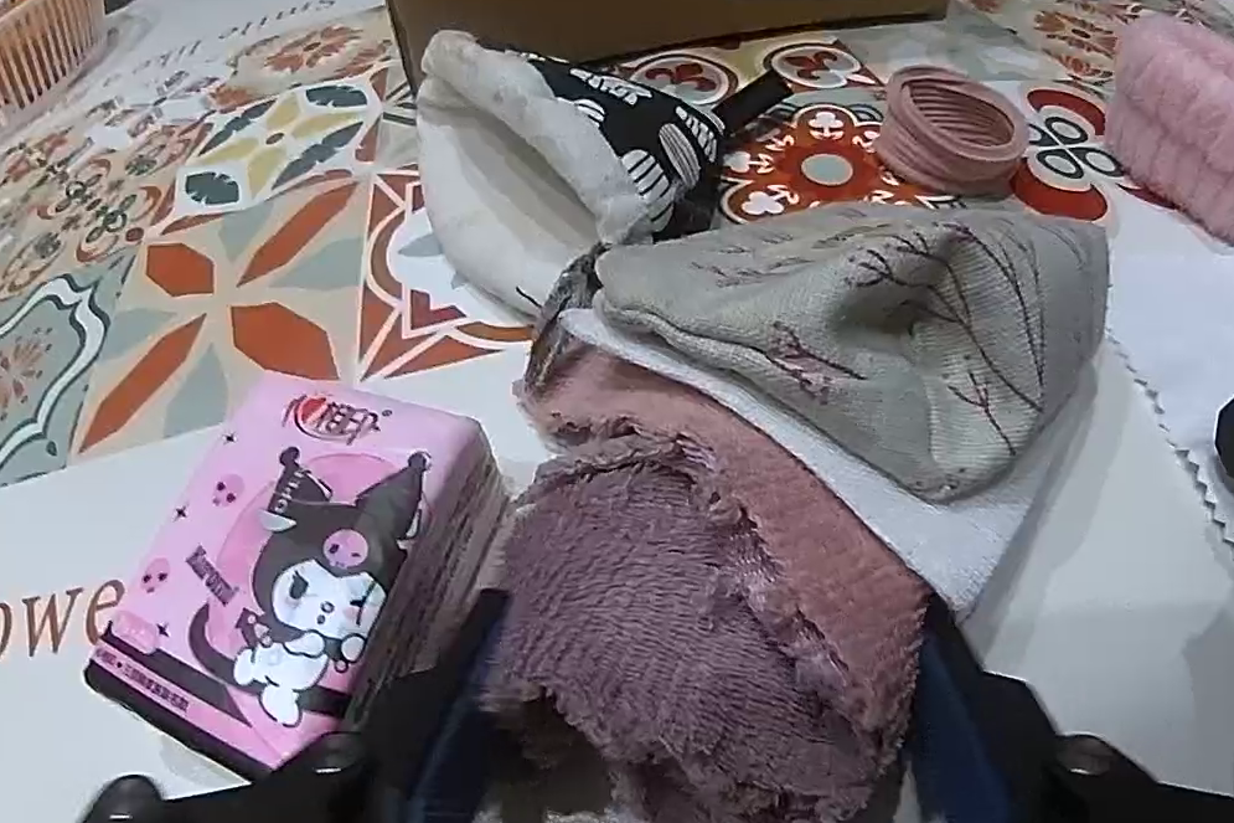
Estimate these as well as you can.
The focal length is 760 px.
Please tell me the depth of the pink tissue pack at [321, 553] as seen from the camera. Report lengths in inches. The camera sees the pink tissue pack at [321, 553] at a depth of 4.1 inches.
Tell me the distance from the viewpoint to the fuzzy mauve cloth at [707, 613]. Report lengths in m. In this image, the depth of the fuzzy mauve cloth at [707, 613] is roughly 0.095 meters.
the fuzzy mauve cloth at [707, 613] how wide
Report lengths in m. The real width of the fuzzy mauve cloth at [707, 613] is roughly 0.047 meters.
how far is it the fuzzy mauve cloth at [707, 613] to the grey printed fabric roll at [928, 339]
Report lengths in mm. Measured in 3D, the distance from the fuzzy mauve cloth at [707, 613] to the grey printed fabric roll at [928, 339] is 52 millimeters.
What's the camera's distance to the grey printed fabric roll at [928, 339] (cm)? The grey printed fabric roll at [928, 339] sits 11.1 centimeters from the camera.
